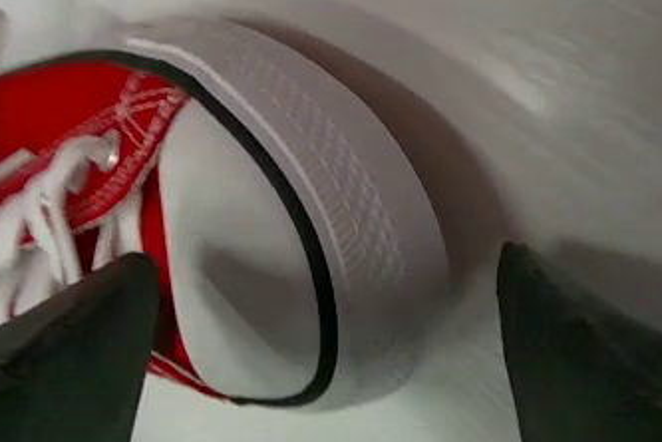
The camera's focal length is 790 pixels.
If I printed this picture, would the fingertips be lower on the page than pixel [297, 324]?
Nope.
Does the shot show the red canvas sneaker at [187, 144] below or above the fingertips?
Above.
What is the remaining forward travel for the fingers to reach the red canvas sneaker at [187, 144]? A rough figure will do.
0.02 metres.
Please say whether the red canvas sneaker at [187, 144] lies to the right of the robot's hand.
Nope.
